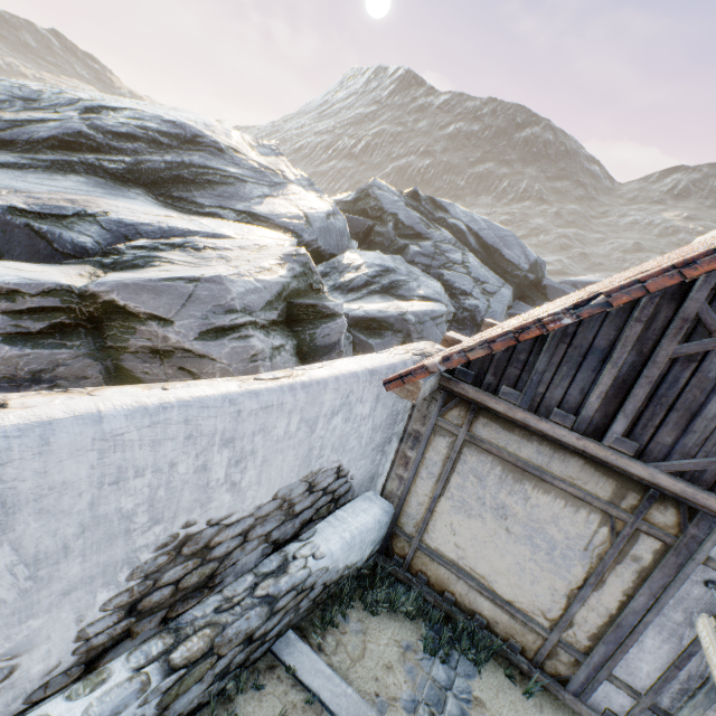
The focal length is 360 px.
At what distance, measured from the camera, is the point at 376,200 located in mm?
21484

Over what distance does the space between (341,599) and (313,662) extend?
75 cm

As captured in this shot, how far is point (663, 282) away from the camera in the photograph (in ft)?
7.95

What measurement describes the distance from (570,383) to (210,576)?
3.84 m

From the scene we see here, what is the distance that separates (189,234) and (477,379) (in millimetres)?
9071

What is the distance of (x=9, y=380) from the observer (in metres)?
5.36

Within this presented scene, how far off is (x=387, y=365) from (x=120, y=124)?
15002 millimetres

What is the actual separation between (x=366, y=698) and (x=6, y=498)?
3.82 m

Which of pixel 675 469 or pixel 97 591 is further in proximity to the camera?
pixel 675 469

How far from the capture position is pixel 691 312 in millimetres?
2834

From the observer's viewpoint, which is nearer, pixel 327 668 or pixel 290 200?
pixel 327 668

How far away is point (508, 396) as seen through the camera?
3635 millimetres

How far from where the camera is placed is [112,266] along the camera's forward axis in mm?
7609

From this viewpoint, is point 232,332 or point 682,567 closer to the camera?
point 682,567

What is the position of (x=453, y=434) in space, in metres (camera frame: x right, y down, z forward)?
(1.16, 0.93, 4.33)

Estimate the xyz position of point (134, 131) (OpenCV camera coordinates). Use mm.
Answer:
(-8153, -8276, 13078)

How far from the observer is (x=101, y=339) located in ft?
19.2

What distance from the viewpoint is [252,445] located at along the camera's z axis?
9.95 ft

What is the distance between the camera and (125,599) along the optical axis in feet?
8.89

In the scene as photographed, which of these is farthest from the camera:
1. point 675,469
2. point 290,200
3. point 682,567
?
point 290,200

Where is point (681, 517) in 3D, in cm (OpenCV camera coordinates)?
(301, 148, 332)

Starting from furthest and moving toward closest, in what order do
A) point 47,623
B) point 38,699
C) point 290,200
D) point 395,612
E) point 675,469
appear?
1. point 290,200
2. point 395,612
3. point 675,469
4. point 38,699
5. point 47,623

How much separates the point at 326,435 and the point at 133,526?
1830 mm
